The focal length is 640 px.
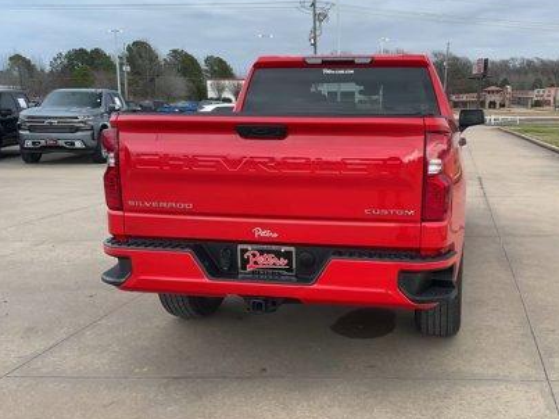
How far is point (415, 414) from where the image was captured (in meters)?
3.42

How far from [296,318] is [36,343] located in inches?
72.6

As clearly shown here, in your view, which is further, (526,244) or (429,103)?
(526,244)

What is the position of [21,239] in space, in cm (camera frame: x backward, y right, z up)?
(-783, -302, -35)

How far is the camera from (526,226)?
803cm

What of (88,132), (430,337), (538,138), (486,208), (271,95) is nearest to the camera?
(430,337)

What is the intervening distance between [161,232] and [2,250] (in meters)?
4.25

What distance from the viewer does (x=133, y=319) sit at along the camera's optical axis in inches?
198

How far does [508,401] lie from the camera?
3.50m

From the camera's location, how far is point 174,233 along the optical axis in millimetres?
3729

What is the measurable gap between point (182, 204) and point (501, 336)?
242 cm

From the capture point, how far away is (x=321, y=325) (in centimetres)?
480

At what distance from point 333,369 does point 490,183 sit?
918 centimetres

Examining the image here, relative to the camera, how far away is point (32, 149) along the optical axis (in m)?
16.2

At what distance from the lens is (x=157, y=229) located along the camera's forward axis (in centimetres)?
376

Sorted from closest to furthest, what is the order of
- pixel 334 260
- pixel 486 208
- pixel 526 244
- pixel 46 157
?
pixel 334 260
pixel 526 244
pixel 486 208
pixel 46 157

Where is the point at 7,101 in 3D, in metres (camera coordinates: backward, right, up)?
(-17.98, -7.29, 2.90)

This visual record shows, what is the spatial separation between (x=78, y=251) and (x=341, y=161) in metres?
4.63

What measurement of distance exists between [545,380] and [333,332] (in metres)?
1.52

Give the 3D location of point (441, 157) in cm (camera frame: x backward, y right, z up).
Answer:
(-330, 85, 27)

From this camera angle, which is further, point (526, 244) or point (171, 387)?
point (526, 244)

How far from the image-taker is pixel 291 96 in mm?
5188

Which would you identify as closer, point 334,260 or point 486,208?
point 334,260
